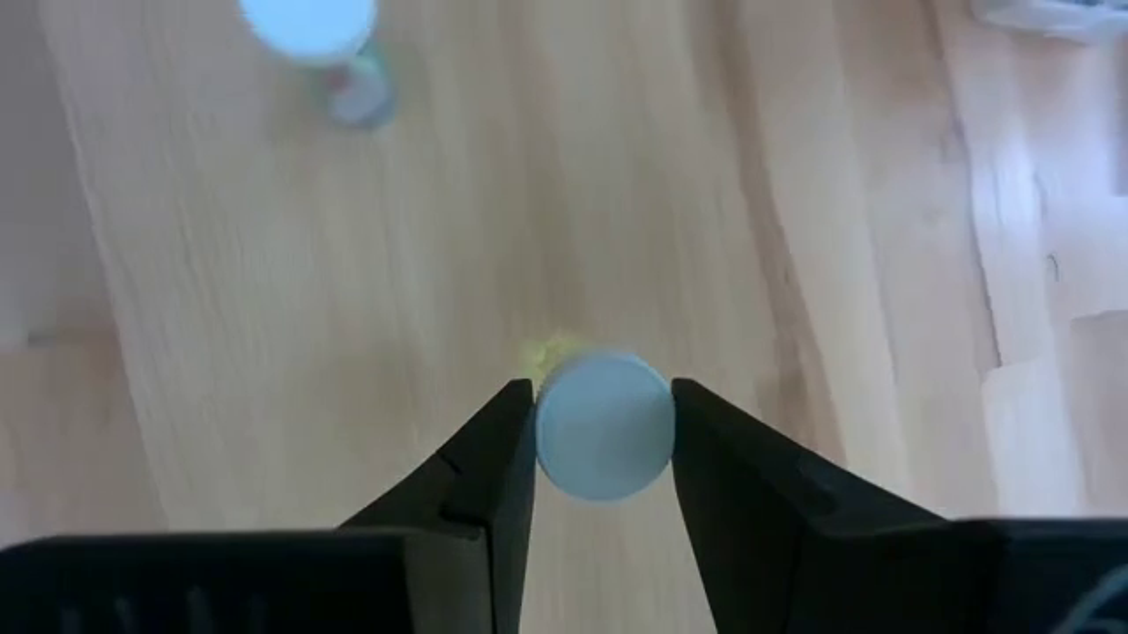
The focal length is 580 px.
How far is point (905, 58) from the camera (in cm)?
25.7
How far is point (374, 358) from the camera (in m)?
0.180
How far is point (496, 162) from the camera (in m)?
0.185
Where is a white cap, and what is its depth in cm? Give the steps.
Position in the image: (601, 425)
Edges: (601, 349), (601, 501)
Apparent span = 501 - 349 = 152 px
Physical span ~ 2.6 cm
Distance = focal length * physical span / apparent span = 580 * 2.6 / 152 = 9.9 cm
